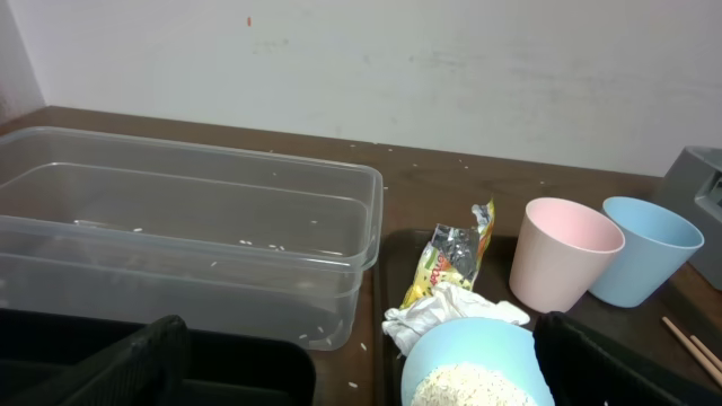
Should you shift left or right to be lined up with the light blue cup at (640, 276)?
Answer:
right
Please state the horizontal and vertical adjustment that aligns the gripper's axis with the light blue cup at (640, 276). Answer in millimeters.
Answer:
right by 235 millimeters / down by 119 millimeters
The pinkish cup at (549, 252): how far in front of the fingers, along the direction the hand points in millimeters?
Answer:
168 millimeters
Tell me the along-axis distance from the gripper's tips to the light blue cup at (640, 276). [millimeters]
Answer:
179 millimeters
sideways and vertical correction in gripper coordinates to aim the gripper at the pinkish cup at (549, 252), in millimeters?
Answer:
right by 145 millimeters / down by 86 millimeters
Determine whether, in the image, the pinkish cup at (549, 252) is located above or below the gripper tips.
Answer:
above
